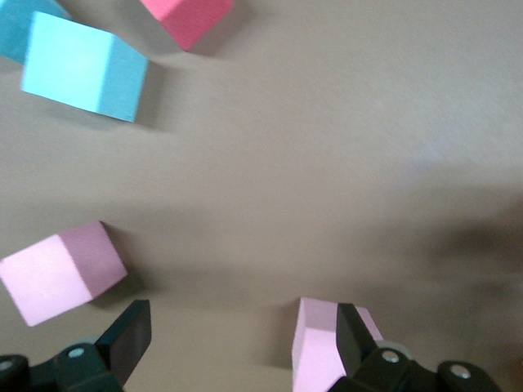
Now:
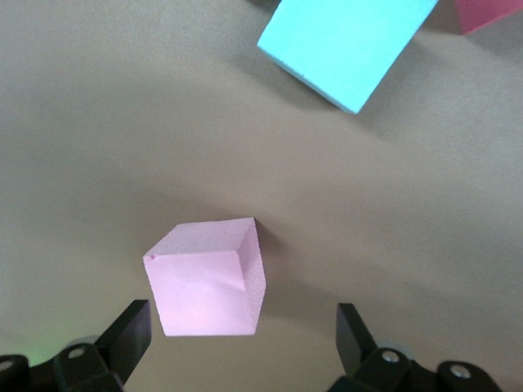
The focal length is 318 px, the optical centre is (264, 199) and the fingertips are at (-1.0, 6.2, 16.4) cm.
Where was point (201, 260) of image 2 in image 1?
[36, 253]
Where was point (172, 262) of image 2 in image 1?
[16, 260]
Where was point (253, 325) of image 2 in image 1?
[92, 292]
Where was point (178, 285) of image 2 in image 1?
[26, 278]
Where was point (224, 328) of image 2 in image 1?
[70, 303]
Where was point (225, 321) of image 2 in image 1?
[70, 296]
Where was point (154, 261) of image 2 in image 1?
[4, 264]
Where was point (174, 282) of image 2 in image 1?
[23, 276]
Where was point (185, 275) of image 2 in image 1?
[29, 268]
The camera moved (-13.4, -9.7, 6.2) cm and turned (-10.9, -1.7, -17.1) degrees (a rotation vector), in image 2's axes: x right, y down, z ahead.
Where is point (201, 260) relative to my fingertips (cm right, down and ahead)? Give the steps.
In image 1: (36, 253)
Lens distortion: small
Without the rotation = (36, 253) rotated by (10.9, 1.7, 17.1) degrees = (52, 126)
Shift in x = 52 - 201 = -149 px
Pixels from centre = 52 - 264 = -212 px
Depth = (focal length × move right - pixels from centre × move ahead) / shift = (318 × (-13.4) - (-212) × 6.2) / (-149) = (-4261.2 - (-1314.4)) / (-149) = -2946.8 / (-149) = 19.8 cm
Right of the camera = (x - centre x) × depth / focal length = (201 - 264) × 19.8 / 318 = -3.9 cm
Down from the camera = (y - centre y) × depth / focal length = (260 - 199) × 19.8 / 318 = 3.8 cm
Offset = (right, down, depth) - fingertips = (-3.9, 3.8, 19.8) - (-1.0, 6.2, 16.4) = (-2.9, -2.4, 3.4) cm
Between the fingers? no
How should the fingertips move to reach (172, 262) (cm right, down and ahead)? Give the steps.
In image 1: (16, 260)
Lens distortion: small
Without the rotation = (16, 260) rotated by (10.9, 1.7, 17.1) degrees = (32, 127)
Shift in x = 32 - 172 = -140 px
Pixels from centre = 32 - 264 = -232 px
Depth = (focal length × move right - pixels from centre × move ahead) / shift = (318 × (-13.4) - (-232) × 6.2) / (-140) = (-4261.2 - (-1438.4)) / (-140) = -2822.8 / (-140) = 20.2 cm
Right of the camera = (x - centre x) × depth / focal length = (172 - 264) × 20.2 / 318 = -5.8 cm
Down from the camera = (y - centre y) × depth / focal length = (262 - 199) × 20.2 / 318 = 4.0 cm
Offset = (right, down, depth) - fingertips = (-5.8, 4.0, 20.2) - (-1.0, 6.2, 16.4) = (-4.8, -2.2, 3.8) cm
Between the fingers? no
